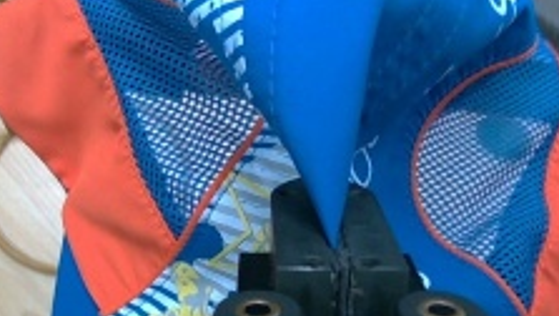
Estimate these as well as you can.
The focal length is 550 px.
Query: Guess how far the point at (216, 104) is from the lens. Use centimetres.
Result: 13.3 cm.
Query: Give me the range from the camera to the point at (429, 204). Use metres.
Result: It's 0.134 m away.
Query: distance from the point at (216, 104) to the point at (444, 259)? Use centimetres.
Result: It's about 6.6 cm.
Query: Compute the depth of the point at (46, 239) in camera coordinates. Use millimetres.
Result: It's 392 mm away.
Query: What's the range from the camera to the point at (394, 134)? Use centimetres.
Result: Roughly 13.6 cm from the viewpoint.
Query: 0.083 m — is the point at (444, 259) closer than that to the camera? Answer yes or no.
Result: No
